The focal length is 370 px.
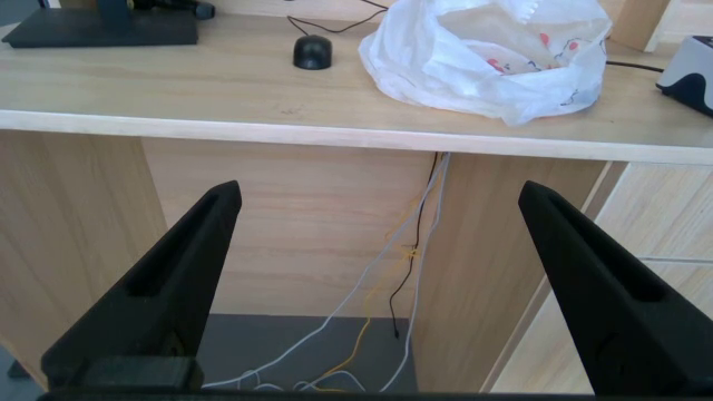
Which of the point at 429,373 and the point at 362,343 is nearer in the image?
the point at 429,373

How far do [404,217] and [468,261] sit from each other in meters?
0.26

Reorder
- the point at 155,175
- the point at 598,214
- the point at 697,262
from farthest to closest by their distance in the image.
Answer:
the point at 155,175, the point at 697,262, the point at 598,214

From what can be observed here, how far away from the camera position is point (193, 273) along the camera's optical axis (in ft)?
0.30

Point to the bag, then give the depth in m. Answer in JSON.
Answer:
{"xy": [489, 50], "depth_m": 0.477}

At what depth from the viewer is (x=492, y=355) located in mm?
613

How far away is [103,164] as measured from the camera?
2.270ft

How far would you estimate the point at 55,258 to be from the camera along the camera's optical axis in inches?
23.40

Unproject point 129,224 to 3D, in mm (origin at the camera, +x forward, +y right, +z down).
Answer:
(776, -466, 36)

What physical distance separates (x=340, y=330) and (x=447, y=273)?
1.557 feet

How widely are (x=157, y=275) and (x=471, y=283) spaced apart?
682mm

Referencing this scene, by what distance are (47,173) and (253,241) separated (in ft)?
1.68

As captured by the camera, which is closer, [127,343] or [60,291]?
[127,343]

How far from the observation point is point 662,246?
1.420ft

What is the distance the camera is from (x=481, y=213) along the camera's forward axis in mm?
659

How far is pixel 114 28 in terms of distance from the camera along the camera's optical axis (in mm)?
510

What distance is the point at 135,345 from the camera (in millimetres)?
69

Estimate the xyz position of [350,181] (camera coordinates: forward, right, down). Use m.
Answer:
(0.870, 0.002, -0.062)
